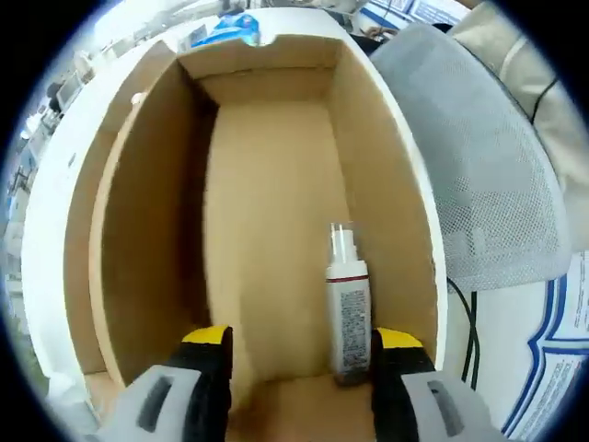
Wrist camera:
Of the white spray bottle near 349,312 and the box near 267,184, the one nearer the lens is the white spray bottle.
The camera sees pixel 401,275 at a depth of 9.5 centimeters.
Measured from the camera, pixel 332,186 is 16.6 centimeters away.
